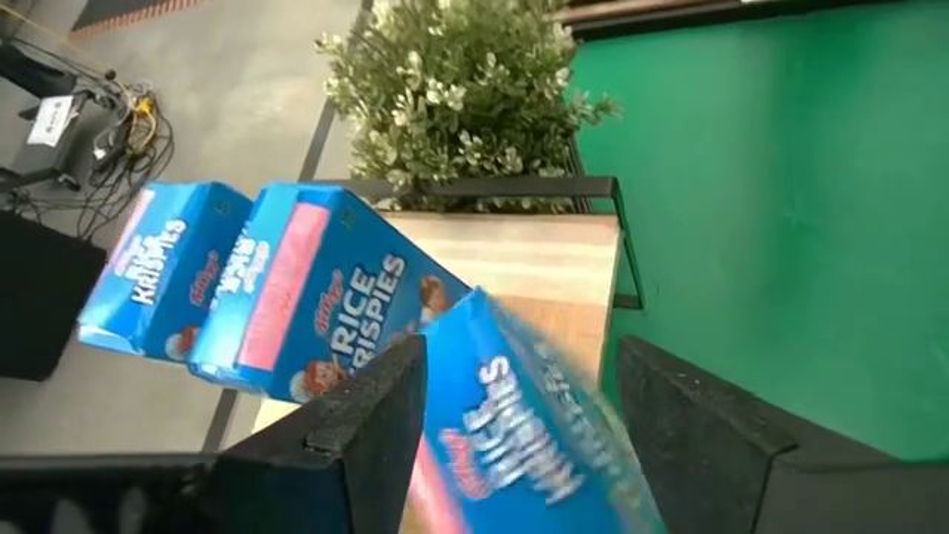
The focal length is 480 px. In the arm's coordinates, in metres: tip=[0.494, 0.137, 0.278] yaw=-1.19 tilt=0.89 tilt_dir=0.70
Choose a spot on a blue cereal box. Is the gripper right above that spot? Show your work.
Blue cereal box: at (143, 316)
Going straight down, the gripper lands at: (545, 377)
Error right in the picture ≈ -0.145 m
Error up in the picture ≈ 0.033 m
Picture right, in the arm's axes = (cos(yaw), sin(yaw)) = (cos(-1.19), sin(-1.19)) = (0.372, -0.928)
Picture up, in the arm's axes = (-sin(yaw), cos(yaw)) = (0.928, 0.372)
Move = error right × picture right + error up × picture up = -0.145 × (0.372, -0.928) + 0.033 × (0.928, 0.372) = (-0.023, 0.147) m
Goal = tip + move = (0.494, 0.137) + (-0.023, 0.147) = (0.471, 0.284) m
Length of the move = √((-0.023)² + 0.147²) = 0.149 m
Lined up (within 0.02 m)? 0.149 ≥ 0.02, so no
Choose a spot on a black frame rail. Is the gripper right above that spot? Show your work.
Black frame rail: at (582, 187)
Going straight down, the gripper lands at: (545, 377)
Error right in the picture ≈ 0.006 m
Error up in the picture ≈ 0.110 m
Picture right, in the arm's axes = (cos(yaw), sin(yaw)) = (cos(-1.19), sin(-1.19)) = (0.372, -0.928)
Picture up, in the arm's axes = (-sin(yaw), cos(yaw)) = (0.928, 0.372)
Move = error right × picture right + error up × picture up = 0.006 × (0.372, -0.928) + 0.110 × (0.928, 0.372) = (0.104, 0.035) m
Goal = tip + move = (0.494, 0.137) + (0.104, 0.035) = (0.598, 0.172) m
Length of the move = √(0.104² + 0.035²) = 0.110 m
Lined up (within 0.02 m)? 0.110 ≥ 0.02, so no
